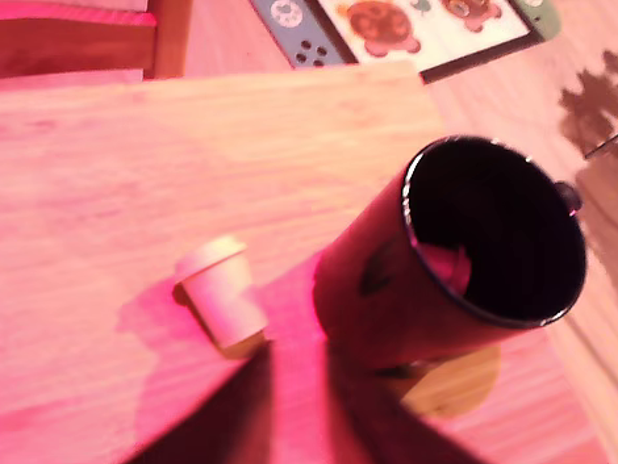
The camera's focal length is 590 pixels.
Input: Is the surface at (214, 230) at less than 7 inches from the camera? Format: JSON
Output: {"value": false}
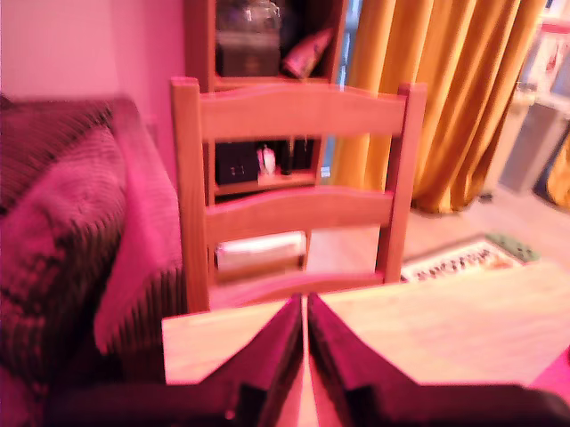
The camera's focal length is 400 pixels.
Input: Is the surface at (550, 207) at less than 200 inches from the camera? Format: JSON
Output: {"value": true}
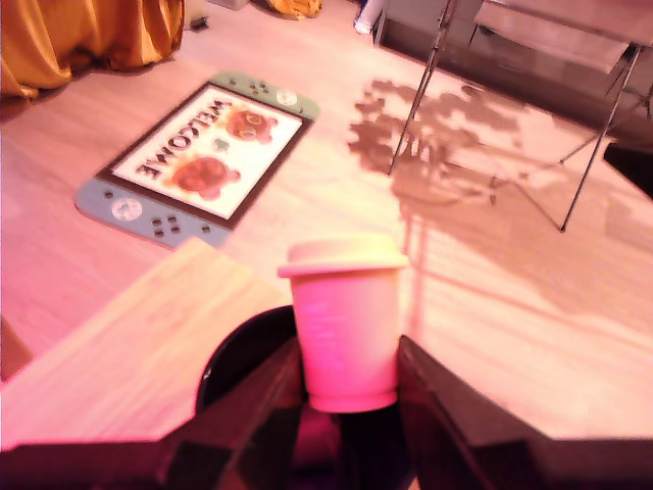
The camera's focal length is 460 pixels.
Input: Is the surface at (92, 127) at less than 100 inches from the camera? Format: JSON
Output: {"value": true}
